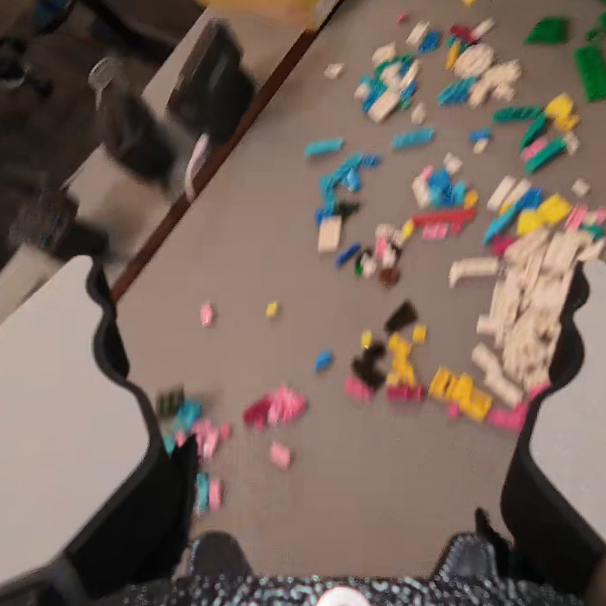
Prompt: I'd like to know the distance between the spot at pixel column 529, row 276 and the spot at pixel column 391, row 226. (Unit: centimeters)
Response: approximately 11.0 cm

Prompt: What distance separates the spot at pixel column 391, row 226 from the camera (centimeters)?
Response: approximately 37.4 cm

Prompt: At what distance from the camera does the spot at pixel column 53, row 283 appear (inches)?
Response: approximately 4.3 in

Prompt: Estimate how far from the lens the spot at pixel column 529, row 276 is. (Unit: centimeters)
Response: approximately 30.9 cm

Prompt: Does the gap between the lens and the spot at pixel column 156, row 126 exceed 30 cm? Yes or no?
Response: yes

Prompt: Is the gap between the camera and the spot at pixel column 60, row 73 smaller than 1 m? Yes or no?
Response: no

